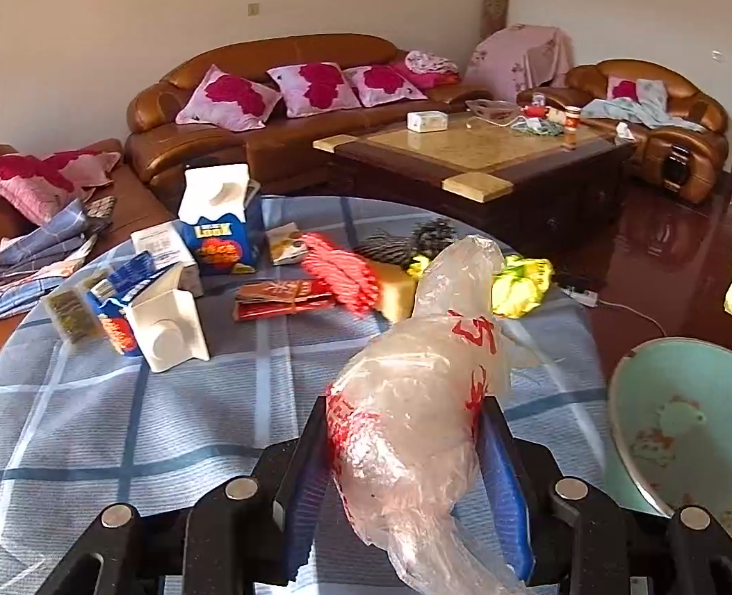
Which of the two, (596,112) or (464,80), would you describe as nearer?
(596,112)

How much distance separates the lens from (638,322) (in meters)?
1.239

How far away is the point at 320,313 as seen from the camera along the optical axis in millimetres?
376

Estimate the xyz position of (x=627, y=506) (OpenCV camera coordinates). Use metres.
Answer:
(0.172, 0.141, 0.224)

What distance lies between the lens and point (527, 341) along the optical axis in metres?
0.316

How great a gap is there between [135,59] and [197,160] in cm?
110.6

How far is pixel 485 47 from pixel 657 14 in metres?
1.615

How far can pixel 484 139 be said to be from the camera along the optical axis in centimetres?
148.3

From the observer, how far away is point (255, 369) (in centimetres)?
32.5

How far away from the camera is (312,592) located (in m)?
0.162

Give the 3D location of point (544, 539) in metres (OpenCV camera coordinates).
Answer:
(0.031, 0.044, 0.063)

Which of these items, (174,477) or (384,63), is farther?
(384,63)

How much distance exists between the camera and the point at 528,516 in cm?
6.8

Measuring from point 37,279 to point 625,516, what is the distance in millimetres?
1137

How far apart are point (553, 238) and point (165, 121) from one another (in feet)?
6.656

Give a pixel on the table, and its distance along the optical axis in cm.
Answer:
[126, 437], 26.9 cm

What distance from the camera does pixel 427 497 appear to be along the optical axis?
0.292 ft

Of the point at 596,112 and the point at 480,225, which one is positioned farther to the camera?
the point at 596,112
